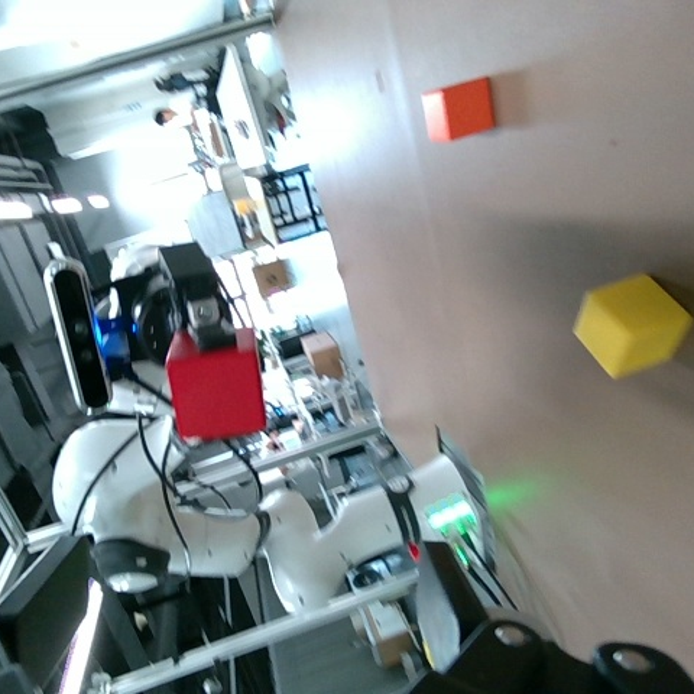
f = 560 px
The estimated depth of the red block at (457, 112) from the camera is 55.1 centimeters.
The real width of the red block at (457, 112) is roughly 6.5 centimeters.
